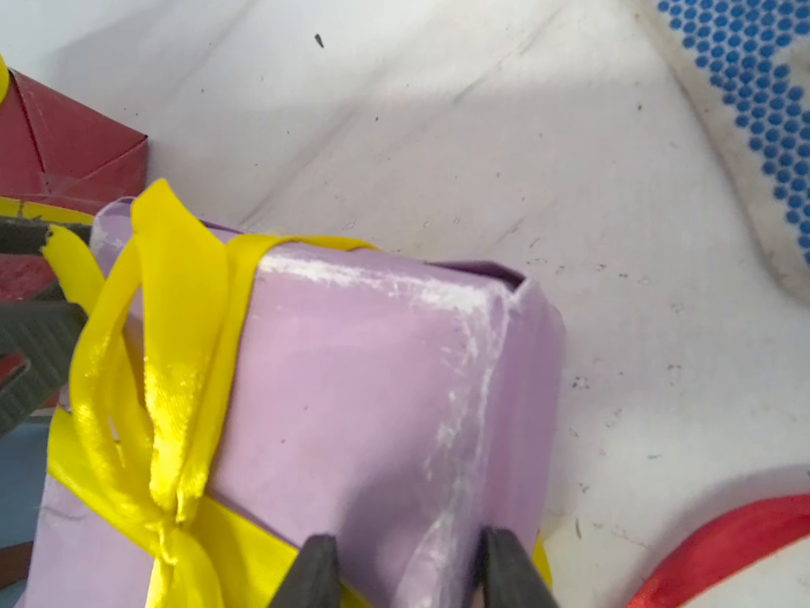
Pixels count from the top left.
**Question:** Teleop check — nudging the hand 40 cm forward, would it still be short of the dark red box near 56,157? True or false?
**Answer:** False.

**Question:** how much sideways and how much vertical for the gripper to target the dark red box near 56,157
**Answer:** Left 15.9 cm; up 3.6 cm.

**Question:** The lilac gift box near 359,384, left of the hand or right of it?
**Answer:** Left.

**Question:** how far forward must the claw go to be level with the lilac gift box near 359,384
**Answer:** 1.6 cm.

